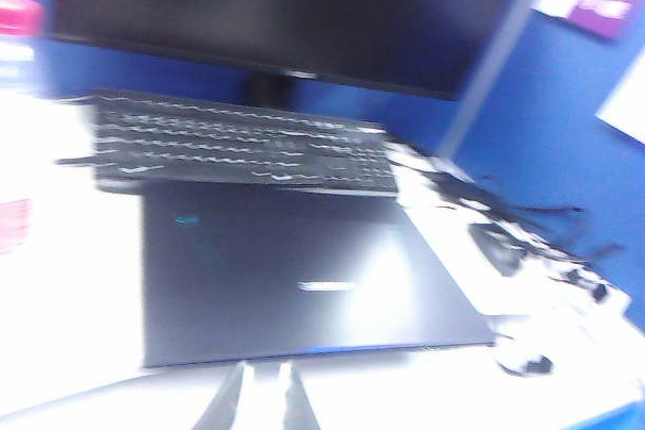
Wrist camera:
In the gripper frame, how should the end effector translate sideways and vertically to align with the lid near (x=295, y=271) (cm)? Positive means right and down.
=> [-1.2, 24.2]
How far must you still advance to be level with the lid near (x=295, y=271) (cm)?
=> 31.5
